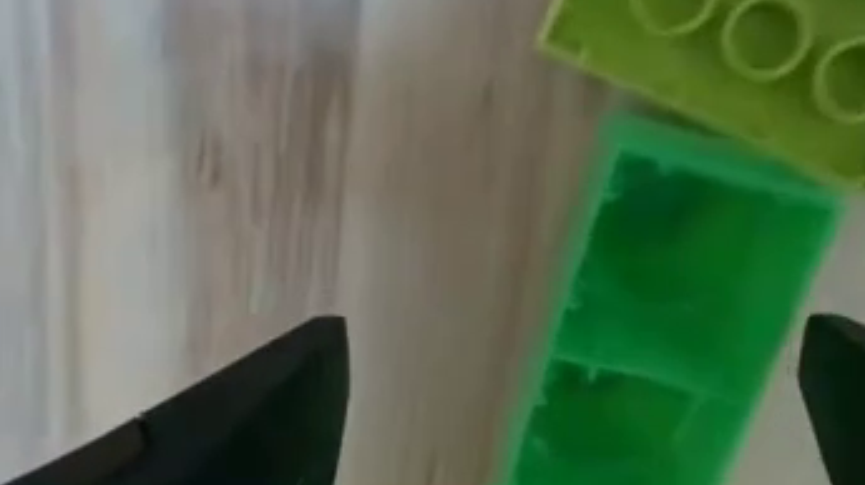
The long green brick at x=745, y=21 on the left side of the tool? Answer yes or no.
=> no
Tell me the distance between the camera and the long green brick at x=745, y=21. Answer in a sentence.
=> The estimated depth of the long green brick at x=745, y=21 from the camera is 4.8 inches.
